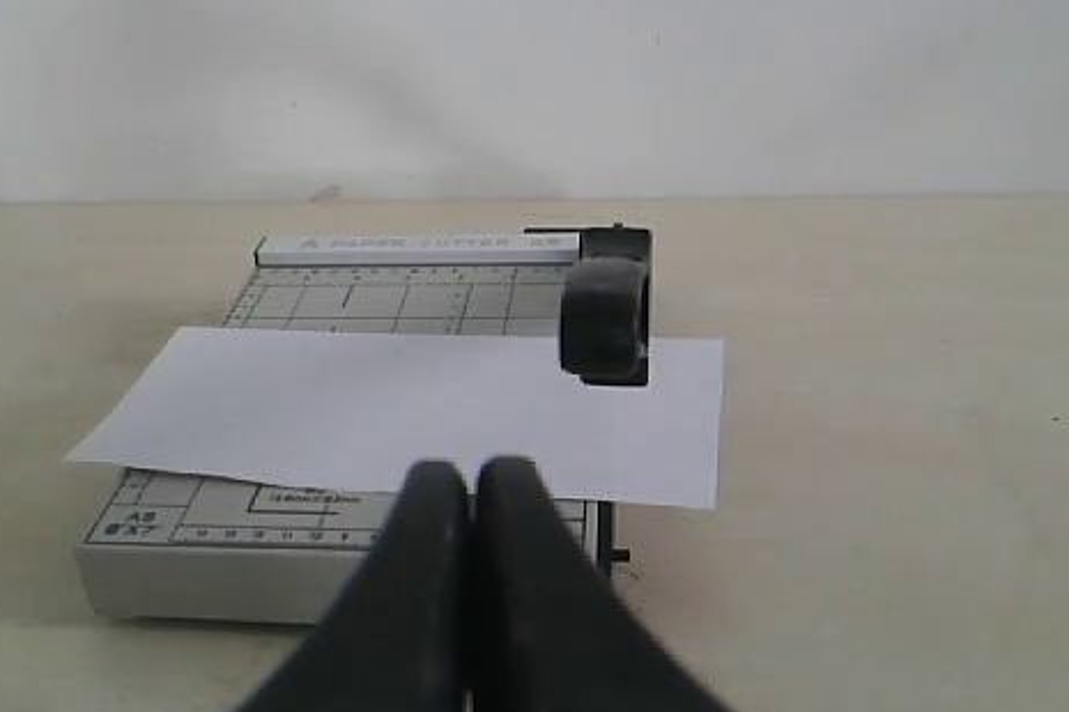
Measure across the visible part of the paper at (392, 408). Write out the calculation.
Real size ~ 24.0 cm
Edge pixels: (128, 396), (720, 424)
Size in the image = sqrt((720 - 128)**2 + (424 - 396)**2) = 593 px
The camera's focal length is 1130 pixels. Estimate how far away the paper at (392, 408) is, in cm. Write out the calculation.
Distance from the camera = focal length * real size / size in the image = 1130 * 24.0 / 593 = 45.7 cm
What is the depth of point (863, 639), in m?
0.377
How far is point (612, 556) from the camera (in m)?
0.380
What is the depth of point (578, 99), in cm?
68.3
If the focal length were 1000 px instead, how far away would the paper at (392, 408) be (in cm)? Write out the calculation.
Distance from the camera = focal length * real size / size in the image = 1000 * 24.0 / 593 = 40.5 cm
